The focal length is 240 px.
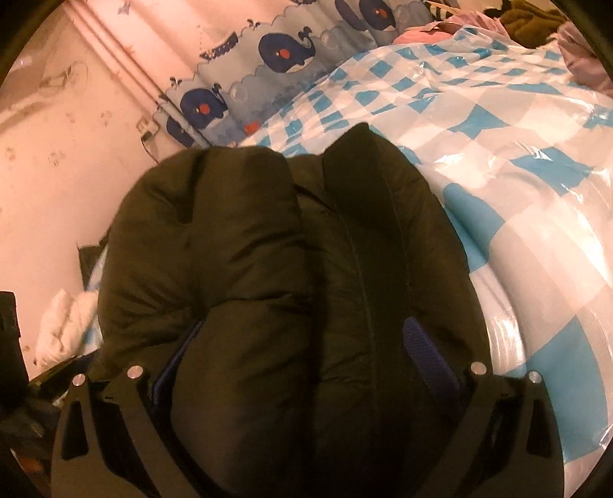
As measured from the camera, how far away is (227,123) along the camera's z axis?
93.7 cm

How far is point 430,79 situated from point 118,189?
1.520m

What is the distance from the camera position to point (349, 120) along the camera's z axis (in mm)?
457

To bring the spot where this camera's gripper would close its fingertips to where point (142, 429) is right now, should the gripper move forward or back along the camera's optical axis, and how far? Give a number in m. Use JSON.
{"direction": "back", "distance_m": 0.091}

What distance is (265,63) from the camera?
0.747 metres

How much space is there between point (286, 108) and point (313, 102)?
0.138 metres

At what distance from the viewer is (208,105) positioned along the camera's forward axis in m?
0.865

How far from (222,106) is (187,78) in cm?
24.7

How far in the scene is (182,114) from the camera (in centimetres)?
83.1

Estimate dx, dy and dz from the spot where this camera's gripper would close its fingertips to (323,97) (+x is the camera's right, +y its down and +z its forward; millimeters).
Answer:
(46, -538, 489)

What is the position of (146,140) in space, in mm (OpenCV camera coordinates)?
(-910, -661, 986)

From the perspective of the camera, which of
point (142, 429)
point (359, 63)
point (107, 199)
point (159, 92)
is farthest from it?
point (107, 199)

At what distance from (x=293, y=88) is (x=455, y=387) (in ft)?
3.635

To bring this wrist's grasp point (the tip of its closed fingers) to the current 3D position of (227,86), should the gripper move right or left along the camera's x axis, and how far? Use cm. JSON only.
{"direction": "left", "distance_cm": 35.2}

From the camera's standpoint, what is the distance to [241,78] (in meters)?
0.781

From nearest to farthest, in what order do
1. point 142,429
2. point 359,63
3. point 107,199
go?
point 142,429, point 359,63, point 107,199

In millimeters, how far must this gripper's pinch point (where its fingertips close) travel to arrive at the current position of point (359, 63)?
777

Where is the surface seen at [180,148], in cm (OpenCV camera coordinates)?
(-70.3, -59.7, 106.5)

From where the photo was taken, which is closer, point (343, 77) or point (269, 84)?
point (343, 77)

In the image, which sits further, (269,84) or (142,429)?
(269,84)

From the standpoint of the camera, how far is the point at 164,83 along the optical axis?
0.720 meters

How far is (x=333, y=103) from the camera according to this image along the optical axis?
56.5 cm

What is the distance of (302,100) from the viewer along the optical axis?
681 mm

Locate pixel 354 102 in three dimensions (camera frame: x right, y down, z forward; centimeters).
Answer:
(11.7, -39.6, 50.6)

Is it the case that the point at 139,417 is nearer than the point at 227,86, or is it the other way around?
the point at 139,417

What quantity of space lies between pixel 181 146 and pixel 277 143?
0.781 metres

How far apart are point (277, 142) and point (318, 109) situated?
0.524ft
